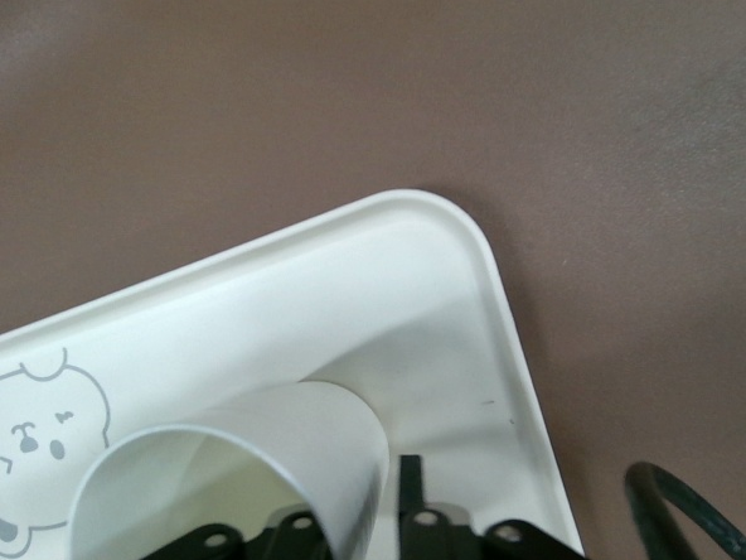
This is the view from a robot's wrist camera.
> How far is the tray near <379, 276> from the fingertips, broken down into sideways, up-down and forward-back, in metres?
right 0.001 m, up 0.067 m, forward 0.031 m
